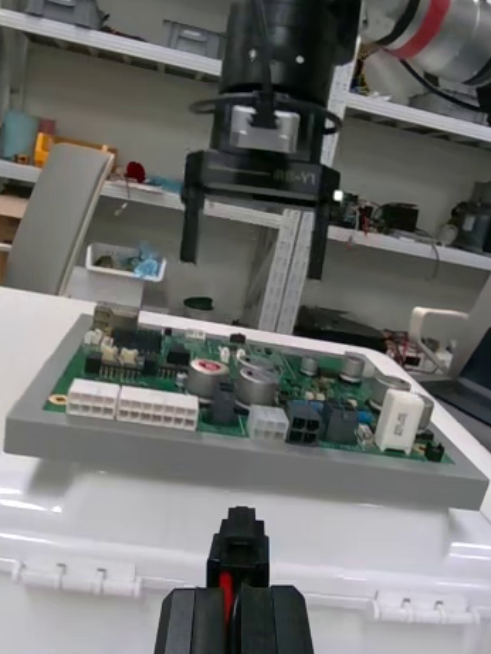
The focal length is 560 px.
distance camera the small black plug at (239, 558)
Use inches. I'd say 4.8in.
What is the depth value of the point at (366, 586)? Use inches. It's about 9.4in away.
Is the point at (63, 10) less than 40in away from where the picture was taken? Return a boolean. False
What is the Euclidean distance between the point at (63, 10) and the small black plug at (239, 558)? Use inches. About 98.7in, straight-line.
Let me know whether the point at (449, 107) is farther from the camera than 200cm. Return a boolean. True
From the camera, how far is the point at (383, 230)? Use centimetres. Roughly 290.7cm.
